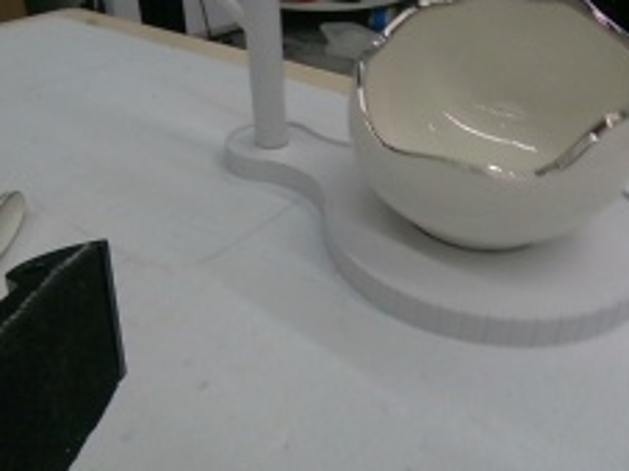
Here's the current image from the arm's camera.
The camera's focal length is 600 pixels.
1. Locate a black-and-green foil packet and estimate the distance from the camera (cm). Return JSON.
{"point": null, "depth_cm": null}
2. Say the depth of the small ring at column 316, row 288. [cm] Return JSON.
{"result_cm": null}
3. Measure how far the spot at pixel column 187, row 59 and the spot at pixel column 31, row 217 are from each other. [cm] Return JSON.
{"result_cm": 27.2}
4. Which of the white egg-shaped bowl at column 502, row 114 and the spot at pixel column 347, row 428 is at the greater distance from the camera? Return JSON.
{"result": "white egg-shaped bowl at column 502, row 114"}
